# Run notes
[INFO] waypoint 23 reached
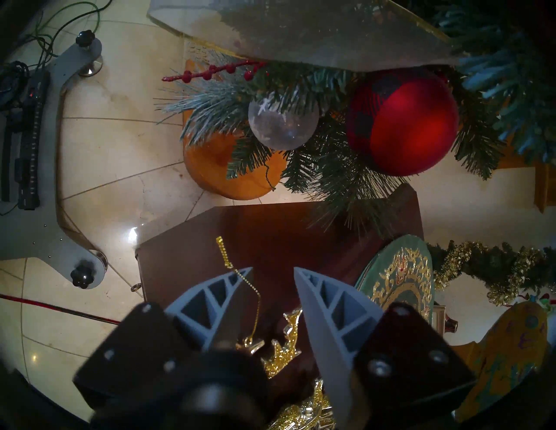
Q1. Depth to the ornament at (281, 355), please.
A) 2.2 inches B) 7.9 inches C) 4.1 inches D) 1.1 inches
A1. C) 4.1 inches

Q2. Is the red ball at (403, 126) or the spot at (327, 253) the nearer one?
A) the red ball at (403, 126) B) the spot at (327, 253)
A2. A) the red ball at (403, 126)

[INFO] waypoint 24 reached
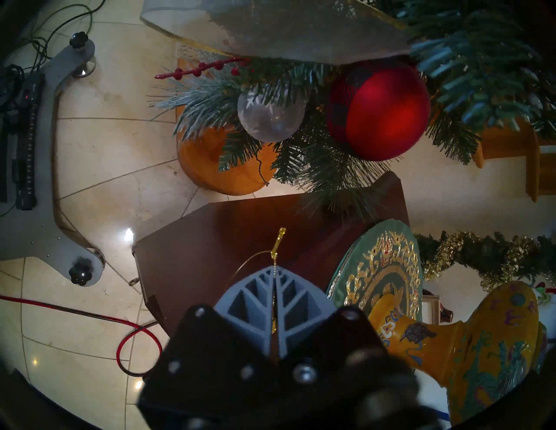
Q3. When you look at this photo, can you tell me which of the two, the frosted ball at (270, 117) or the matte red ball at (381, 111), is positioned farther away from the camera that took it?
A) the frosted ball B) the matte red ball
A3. A) the frosted ball

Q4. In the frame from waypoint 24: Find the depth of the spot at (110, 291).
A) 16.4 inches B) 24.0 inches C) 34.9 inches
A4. B) 24.0 inches

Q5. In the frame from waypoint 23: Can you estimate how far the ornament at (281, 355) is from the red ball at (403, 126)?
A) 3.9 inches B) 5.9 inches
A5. B) 5.9 inches

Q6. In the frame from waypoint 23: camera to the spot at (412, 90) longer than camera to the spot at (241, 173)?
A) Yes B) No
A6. B) No

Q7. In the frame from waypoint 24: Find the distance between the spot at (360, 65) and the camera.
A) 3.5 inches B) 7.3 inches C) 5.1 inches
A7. C) 5.1 inches

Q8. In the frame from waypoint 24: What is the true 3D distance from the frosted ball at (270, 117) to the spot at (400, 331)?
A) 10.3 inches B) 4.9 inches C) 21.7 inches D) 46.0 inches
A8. A) 10.3 inches

